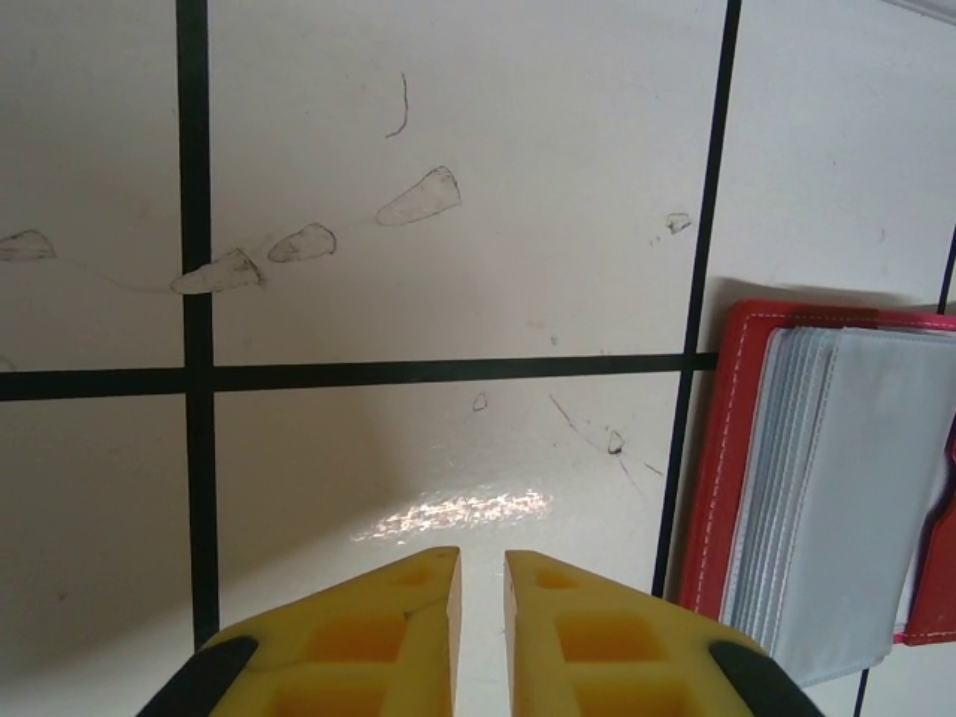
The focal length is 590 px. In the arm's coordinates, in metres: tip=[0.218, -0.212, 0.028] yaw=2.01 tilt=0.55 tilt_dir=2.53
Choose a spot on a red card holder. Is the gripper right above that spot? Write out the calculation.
Red card holder: at (752, 321)
Going straight down, the gripper lands at: (433, 524)
Error right in the image ≈ 0.073 m
Error up in the image ≈ 0.035 m
Image right, in the arm's axes = (cos(yaw), sin(yaw)) = (cos(2.01), sin(2.01)) = (-0.425, 0.905)
Image up, in the arm's axes = (-sin(yaw), cos(yaw)) = (-0.905, -0.425)
Move = error right × image right + error up × image up = 0.073 × (-0.425, 0.905) + 0.035 × (-0.905, -0.425) = (-0.063, 0.051) m
Target = tip + move = (0.218, -0.212) + (-0.063, 0.051) = (0.155, -0.161) m
Distance to move = √((-0.063)² + 0.051²) = 0.081 m
Lined up (within 0.02 m)? 0.081 ≥ 0.02, so no
